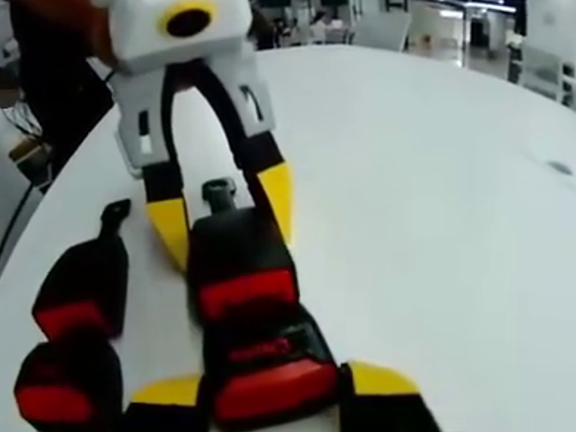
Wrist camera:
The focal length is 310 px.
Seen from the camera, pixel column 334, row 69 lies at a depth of 29 inches.
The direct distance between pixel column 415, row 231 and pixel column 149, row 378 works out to 7 inches.
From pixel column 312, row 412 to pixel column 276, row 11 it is 252 inches.
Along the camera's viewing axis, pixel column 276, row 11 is 199 inches out.
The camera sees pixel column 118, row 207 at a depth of 10 inches.
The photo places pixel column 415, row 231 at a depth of 8 inches.
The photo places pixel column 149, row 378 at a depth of 5 inches.
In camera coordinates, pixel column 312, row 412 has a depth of 4 inches.
